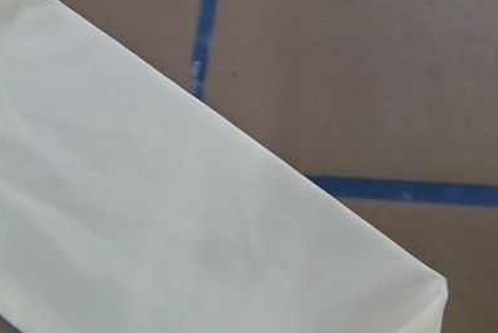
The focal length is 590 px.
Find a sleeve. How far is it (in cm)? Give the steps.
Pixel: (180, 269)
Edges: (24, 332), (210, 110)
Size in the image = √((210 - 24)² + (332 - 110)²) = 290 px
Physical size ≈ 14.2 cm
Distance = focal length · physical size / size in the image = 590 · 14.2 / 290 = 28.9 cm
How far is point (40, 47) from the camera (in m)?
0.345
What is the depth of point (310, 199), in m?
0.282
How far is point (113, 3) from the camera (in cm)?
34.6
